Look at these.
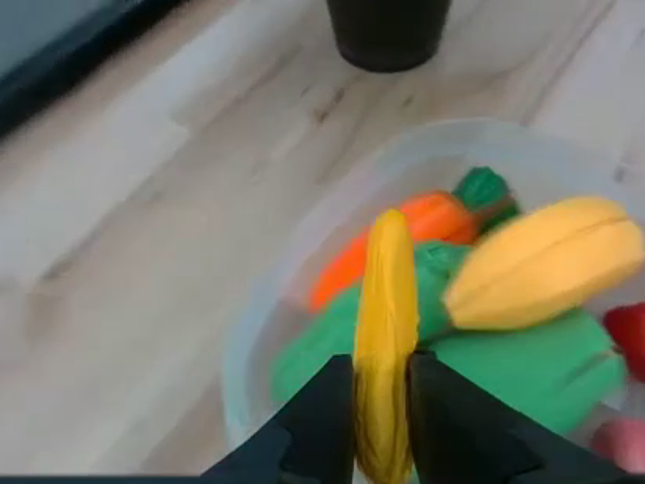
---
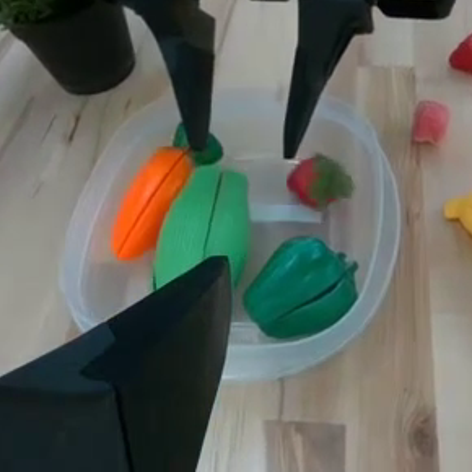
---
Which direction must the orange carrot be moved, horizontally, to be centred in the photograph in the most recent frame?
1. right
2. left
1. right
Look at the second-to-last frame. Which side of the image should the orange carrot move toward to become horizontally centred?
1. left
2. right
1. left
